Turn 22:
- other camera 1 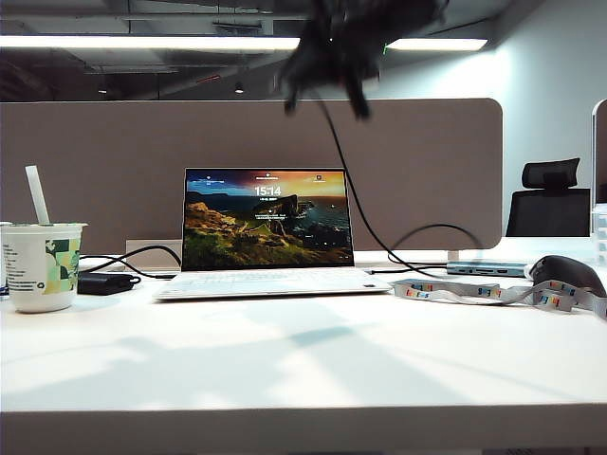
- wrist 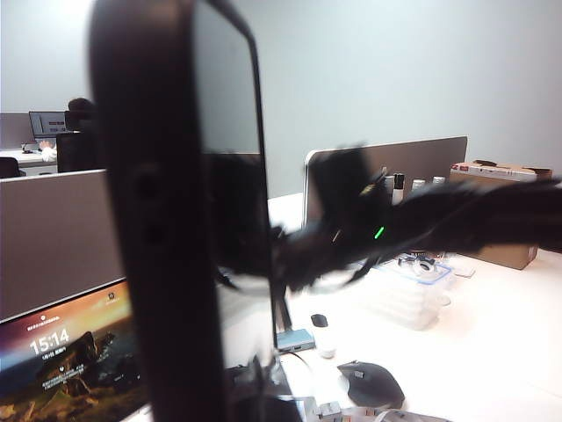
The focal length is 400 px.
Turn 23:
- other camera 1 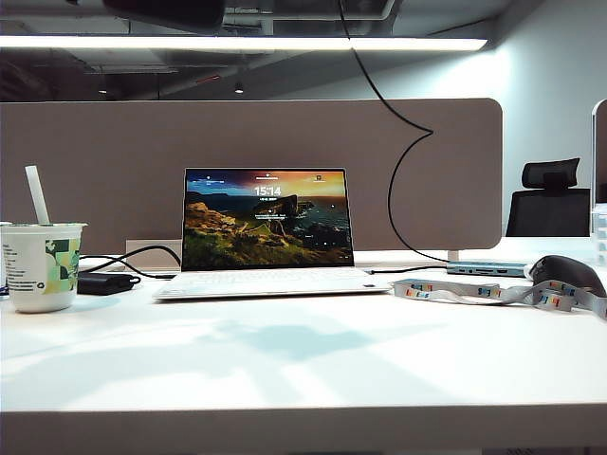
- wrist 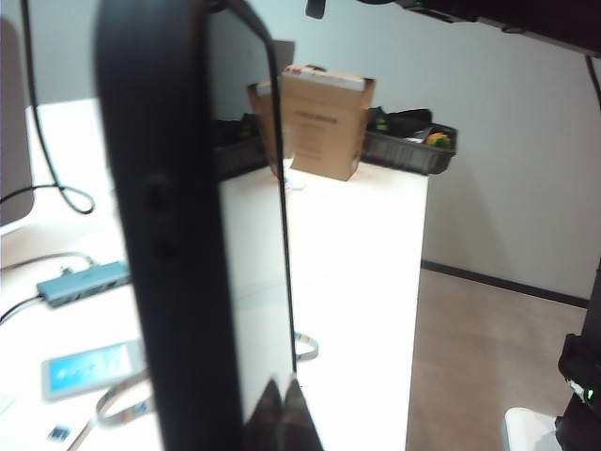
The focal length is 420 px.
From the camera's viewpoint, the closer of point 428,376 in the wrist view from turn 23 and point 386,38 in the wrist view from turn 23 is point 428,376 in the wrist view from turn 23.
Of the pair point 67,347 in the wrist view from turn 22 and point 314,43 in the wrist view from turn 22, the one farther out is point 314,43 in the wrist view from turn 22.
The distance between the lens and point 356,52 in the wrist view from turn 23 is 2.07 m.
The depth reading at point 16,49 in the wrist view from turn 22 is 3.37 m.
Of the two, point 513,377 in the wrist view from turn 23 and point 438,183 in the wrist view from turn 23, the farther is point 438,183 in the wrist view from turn 23.
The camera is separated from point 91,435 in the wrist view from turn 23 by 0.42 m.
